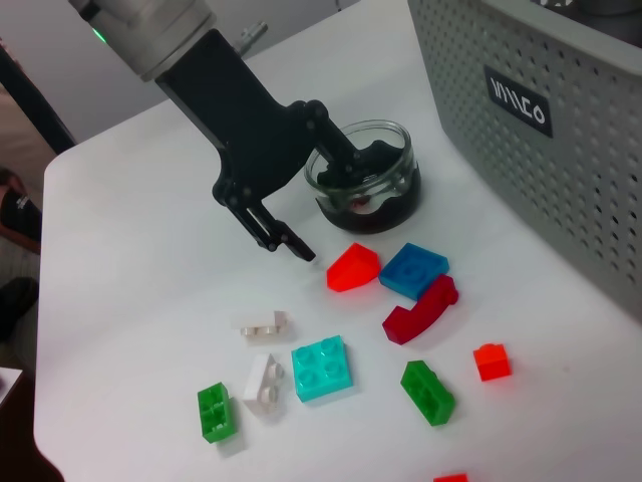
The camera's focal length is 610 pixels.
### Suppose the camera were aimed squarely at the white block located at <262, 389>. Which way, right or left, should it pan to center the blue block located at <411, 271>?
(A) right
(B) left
A

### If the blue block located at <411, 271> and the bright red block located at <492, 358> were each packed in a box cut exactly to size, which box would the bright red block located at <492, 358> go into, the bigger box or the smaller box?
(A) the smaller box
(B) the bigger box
A

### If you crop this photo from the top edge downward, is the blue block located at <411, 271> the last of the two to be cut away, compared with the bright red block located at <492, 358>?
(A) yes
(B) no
B

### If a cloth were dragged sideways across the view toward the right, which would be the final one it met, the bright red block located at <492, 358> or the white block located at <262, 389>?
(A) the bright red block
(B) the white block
A

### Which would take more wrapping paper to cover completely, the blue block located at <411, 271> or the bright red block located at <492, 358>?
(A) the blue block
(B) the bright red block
A

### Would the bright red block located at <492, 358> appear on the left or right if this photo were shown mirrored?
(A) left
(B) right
A

